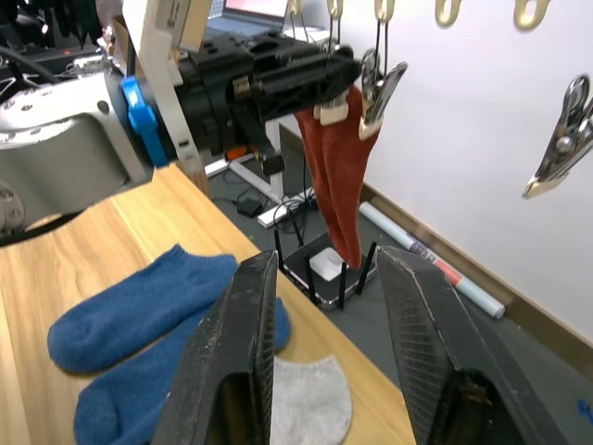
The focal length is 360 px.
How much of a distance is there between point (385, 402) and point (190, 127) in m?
0.259

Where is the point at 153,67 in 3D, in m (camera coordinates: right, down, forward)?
(-0.063, -0.067, 0.158)

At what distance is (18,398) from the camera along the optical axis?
308mm

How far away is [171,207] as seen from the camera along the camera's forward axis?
49.4 centimetres

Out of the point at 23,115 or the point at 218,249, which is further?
the point at 218,249

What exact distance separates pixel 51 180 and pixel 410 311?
17.8 cm

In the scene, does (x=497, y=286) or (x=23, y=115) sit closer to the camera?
(x=23, y=115)

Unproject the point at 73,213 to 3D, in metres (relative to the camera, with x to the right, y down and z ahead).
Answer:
(-0.121, -0.004, 0.195)

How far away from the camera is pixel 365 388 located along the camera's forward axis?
30.6 cm

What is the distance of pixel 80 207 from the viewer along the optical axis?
0.188 metres

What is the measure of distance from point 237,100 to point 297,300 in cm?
23.6

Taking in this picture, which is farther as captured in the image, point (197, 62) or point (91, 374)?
point (91, 374)

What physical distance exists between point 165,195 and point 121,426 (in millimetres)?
312

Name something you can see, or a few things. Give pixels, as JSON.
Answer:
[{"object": "brick red sock", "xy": [338, 177]}]

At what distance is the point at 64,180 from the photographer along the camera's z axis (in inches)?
6.96

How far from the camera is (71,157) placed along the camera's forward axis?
172mm

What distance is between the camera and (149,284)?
1.224ft

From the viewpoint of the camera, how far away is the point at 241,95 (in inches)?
7.17
